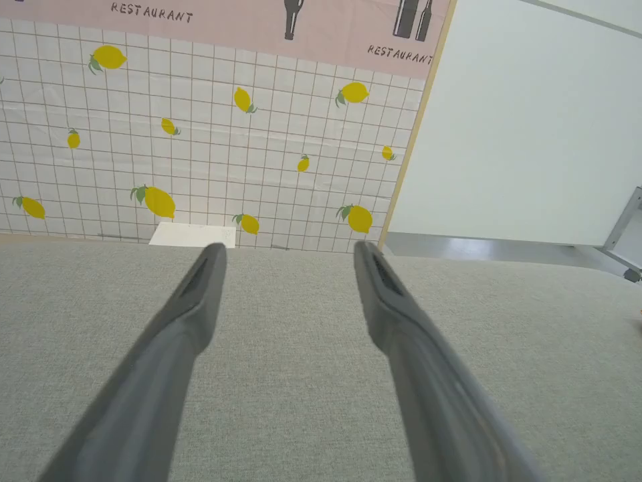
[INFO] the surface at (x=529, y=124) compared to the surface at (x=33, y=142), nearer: The surface at (x=33, y=142)
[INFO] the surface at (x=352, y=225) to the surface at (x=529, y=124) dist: 73.9 cm
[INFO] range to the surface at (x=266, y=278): 39.1 cm
